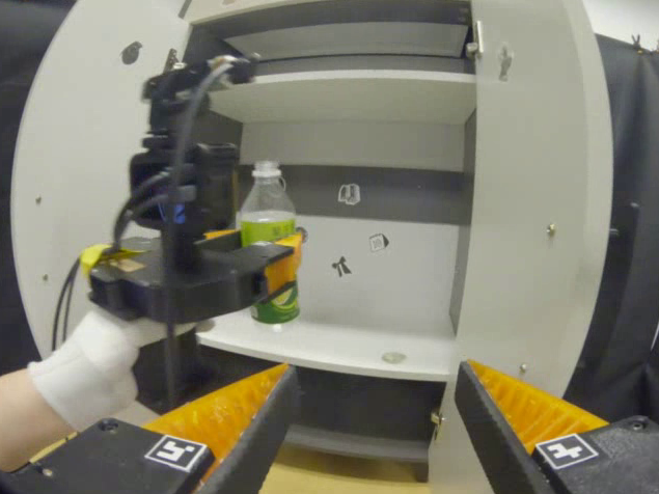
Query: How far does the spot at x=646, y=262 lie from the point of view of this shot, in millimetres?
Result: About 665 millimetres from the camera.
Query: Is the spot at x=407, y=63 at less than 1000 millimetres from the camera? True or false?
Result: true
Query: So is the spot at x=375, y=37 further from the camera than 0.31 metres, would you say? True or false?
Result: true
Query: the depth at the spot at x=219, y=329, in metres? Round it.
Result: That's 0.53 metres.
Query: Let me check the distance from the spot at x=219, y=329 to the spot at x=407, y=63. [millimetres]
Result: Just about 689 millimetres.
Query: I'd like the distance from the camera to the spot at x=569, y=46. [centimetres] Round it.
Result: Roughly 10 centimetres.
